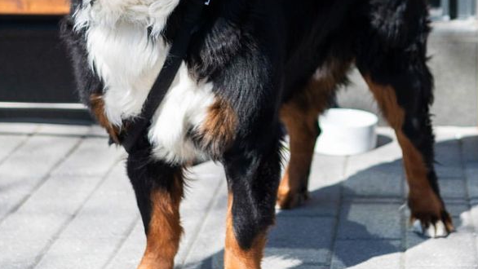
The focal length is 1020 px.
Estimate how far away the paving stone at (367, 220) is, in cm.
367.4
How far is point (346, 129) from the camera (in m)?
4.457
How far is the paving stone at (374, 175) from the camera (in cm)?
412.9
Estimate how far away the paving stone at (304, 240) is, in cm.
351.2
